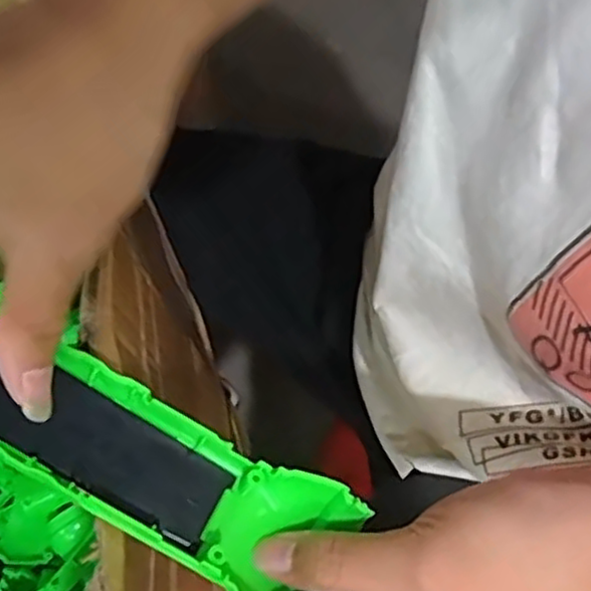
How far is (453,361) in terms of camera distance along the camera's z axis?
0.38 meters

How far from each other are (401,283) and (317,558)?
0.595ft

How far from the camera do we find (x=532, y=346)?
1.053 feet

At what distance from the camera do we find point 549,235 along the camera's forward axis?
0.28 metres

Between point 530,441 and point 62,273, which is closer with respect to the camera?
point 62,273

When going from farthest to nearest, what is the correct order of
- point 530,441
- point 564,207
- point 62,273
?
point 530,441
point 564,207
point 62,273

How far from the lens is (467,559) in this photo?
8.25 inches

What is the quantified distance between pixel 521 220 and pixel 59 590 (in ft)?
1.35

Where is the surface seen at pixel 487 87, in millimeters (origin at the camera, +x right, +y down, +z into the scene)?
(74, -79, 281)

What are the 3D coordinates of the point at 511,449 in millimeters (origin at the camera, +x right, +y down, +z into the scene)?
(104, 75, 343)

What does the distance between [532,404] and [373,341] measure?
0.409 ft

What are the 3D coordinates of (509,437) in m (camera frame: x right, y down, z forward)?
(0.104, 0.070, 0.348)

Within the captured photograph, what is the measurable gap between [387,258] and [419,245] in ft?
0.07

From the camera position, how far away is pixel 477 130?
0.29 metres

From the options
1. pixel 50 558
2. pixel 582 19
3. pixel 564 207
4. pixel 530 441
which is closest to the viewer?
pixel 582 19

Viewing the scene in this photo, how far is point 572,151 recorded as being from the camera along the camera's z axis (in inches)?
10.21

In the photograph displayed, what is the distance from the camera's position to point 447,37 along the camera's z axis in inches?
11.24

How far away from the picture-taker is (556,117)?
25.9cm

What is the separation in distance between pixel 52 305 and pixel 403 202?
0.19 metres

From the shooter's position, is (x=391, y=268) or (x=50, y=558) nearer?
(x=391, y=268)

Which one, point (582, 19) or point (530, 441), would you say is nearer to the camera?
point (582, 19)

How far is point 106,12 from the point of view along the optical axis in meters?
0.21

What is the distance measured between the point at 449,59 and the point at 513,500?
0.559ft
